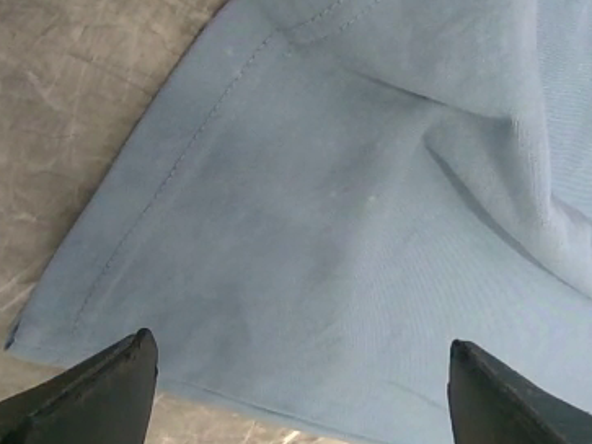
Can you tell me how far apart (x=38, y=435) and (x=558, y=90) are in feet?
0.747

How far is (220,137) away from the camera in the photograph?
0.200 m

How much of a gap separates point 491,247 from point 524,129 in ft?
0.277

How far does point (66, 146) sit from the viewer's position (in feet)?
0.599

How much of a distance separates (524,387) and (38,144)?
14.0 cm

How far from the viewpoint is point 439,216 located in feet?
0.828

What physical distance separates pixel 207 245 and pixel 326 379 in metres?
0.088

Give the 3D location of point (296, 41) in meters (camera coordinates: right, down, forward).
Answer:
(0.000, -0.053, 0.193)

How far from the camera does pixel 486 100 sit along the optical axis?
0.192 m

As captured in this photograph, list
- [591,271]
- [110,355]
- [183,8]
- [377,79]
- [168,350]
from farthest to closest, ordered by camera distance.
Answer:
[591,271]
[168,350]
[377,79]
[183,8]
[110,355]

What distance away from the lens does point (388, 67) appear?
0.194 meters

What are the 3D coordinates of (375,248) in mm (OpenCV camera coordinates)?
(31, 11, 246)

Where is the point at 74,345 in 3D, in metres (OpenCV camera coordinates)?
(-0.072, 0.040, 0.209)

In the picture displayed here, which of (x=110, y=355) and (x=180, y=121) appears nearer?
(x=110, y=355)

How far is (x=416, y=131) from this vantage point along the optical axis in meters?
0.231

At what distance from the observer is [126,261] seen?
205 mm

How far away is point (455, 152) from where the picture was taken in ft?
0.754

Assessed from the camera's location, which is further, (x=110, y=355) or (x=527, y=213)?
(x=527, y=213)

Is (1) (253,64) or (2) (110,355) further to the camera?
(1) (253,64)

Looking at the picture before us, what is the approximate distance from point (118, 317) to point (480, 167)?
134 mm

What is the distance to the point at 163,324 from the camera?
220mm

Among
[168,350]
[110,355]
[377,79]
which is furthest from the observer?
[168,350]

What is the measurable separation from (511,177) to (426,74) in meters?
0.052
